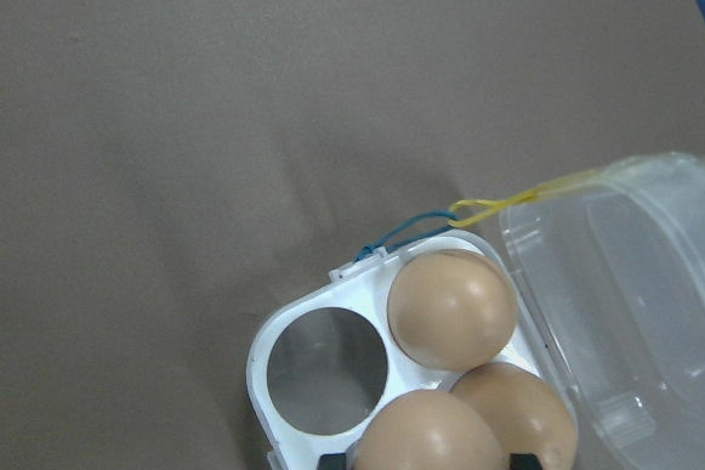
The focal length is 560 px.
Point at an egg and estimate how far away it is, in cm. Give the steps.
Position in the image: (452, 299)
Edge pixels: (387, 310), (517, 310)
Apparent size = 517 − 387 = 130 px
Real size ≈ 4.5 cm
Depth = focal length × real size / apparent size = 560 × 4.5 / 130 = 19.4 cm
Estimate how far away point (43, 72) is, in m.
0.208
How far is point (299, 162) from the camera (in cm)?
23.0
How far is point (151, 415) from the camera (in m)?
0.198
